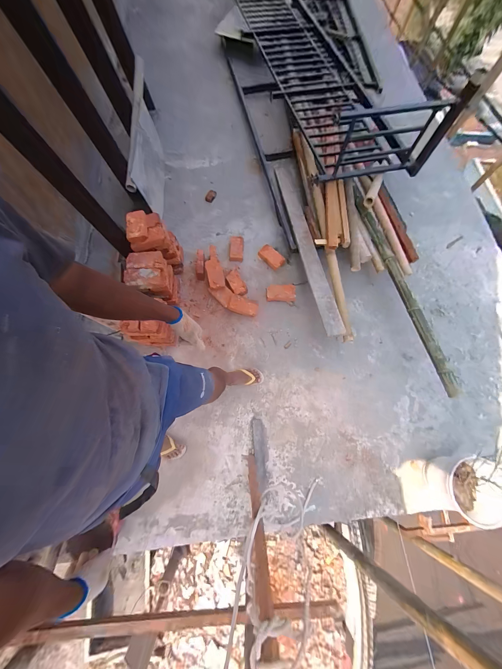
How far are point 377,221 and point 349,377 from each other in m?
1.103

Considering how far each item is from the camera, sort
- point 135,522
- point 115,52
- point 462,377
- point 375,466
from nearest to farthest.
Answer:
point 135,522
point 375,466
point 462,377
point 115,52

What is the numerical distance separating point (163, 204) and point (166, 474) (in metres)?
1.822

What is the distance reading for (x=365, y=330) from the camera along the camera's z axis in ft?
5.189

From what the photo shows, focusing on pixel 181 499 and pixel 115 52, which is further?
pixel 115 52

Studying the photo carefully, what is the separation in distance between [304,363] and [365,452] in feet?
2.015

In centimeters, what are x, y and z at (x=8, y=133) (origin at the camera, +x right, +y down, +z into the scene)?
(-89.2, -74.0, 85.6)

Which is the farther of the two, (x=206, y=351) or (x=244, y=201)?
(x=244, y=201)

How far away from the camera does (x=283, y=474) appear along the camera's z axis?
51.79 inches

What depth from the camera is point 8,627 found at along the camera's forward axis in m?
0.323

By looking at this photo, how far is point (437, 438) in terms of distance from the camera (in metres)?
1.394

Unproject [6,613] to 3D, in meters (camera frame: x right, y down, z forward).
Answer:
(-0.342, 0.390, 0.325)

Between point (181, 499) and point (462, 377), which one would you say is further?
point (462, 377)

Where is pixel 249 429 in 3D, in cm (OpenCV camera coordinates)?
(-0.6, 56.1, 136.7)

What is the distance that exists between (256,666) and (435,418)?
1431 mm

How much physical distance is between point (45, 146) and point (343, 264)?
5.561 feet

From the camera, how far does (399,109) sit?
1202 mm

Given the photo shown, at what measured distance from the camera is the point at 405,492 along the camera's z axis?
4.249ft

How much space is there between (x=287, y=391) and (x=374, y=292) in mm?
950

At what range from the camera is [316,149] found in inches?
65.50

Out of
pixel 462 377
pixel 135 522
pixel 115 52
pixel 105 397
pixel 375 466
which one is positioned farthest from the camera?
pixel 115 52

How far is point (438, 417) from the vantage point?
1.420m

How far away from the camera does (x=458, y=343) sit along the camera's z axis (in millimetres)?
1561
